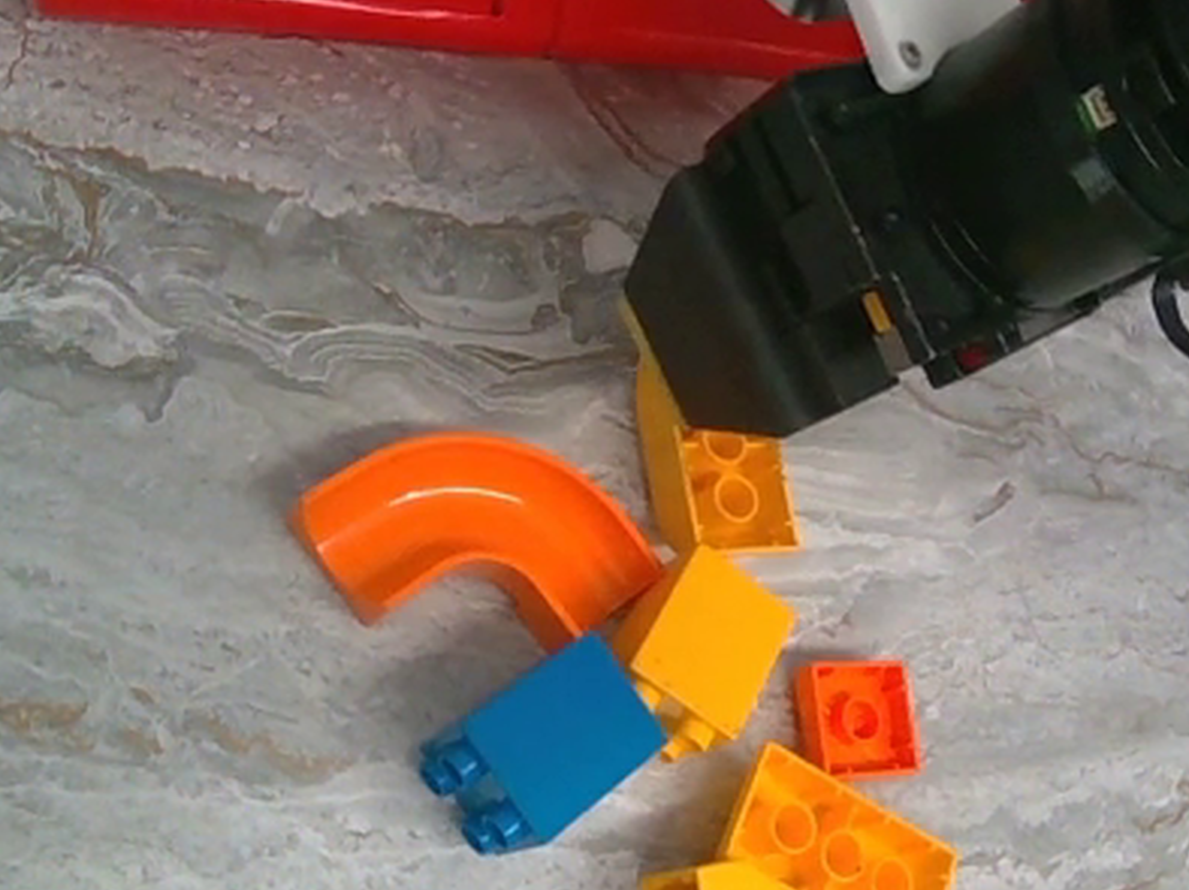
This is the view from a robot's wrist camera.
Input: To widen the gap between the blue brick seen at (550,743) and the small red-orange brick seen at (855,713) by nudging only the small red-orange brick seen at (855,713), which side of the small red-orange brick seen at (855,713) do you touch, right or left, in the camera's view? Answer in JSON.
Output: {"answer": "left"}
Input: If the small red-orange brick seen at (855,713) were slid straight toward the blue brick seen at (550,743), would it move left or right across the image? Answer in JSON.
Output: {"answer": "left"}
